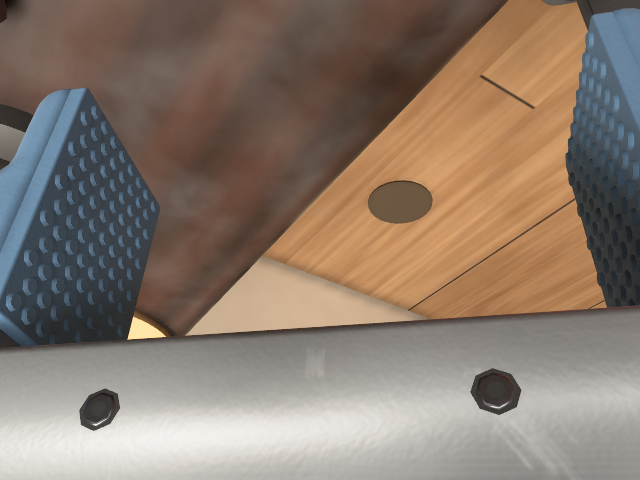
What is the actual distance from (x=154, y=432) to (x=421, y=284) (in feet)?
5.103

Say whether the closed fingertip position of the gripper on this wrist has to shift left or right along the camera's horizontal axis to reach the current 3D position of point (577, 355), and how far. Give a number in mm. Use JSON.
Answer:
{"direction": "right", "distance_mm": 22}

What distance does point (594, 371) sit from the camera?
2.40 inches

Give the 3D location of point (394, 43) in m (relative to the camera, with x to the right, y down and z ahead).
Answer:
(0.025, -0.067, 0.208)

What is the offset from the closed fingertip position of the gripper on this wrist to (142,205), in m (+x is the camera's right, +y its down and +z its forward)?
(-0.044, 0.016, 0.011)

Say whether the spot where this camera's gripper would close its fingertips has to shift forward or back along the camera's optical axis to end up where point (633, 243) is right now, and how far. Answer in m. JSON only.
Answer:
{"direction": "back", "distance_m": 0.036}

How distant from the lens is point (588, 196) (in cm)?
11.9

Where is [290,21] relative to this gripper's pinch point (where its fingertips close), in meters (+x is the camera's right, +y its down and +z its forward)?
(-0.014, -0.048, 0.074)

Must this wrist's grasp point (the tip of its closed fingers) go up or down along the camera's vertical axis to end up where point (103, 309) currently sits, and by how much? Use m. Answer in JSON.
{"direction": "down", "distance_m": 0.037}

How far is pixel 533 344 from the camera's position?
0.210 ft

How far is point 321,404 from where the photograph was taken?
6.4cm

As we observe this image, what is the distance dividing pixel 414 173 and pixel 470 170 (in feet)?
0.371

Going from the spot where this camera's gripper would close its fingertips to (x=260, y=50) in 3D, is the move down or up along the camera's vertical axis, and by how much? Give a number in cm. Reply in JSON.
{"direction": "up", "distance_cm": 4.2}

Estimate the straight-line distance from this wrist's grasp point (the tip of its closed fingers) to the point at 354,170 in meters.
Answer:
1.143

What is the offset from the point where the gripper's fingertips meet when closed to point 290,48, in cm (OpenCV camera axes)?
(-1.4, -4.2, 8.2)

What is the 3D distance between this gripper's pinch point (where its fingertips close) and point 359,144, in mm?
121

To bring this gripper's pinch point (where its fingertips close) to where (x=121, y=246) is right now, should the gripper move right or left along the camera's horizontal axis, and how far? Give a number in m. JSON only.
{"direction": "left", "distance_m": 0.046}

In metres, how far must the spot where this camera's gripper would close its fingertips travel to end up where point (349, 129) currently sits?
0.113

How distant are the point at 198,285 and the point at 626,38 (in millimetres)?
268

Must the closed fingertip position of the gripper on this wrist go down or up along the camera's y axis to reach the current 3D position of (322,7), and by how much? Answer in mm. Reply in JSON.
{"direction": "up", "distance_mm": 51}
